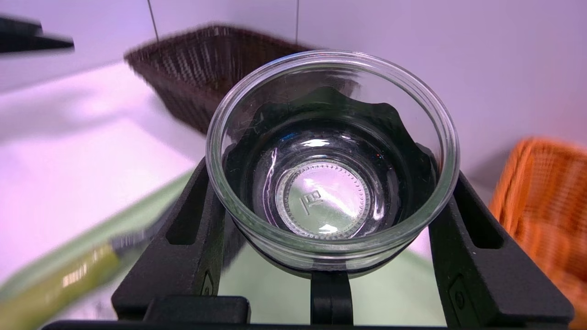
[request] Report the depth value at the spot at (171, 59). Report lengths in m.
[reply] ~0.460 meters
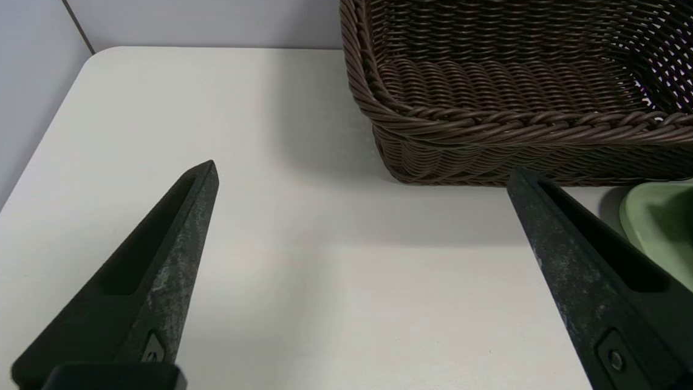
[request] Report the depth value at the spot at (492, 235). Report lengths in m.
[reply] ~0.271 meters
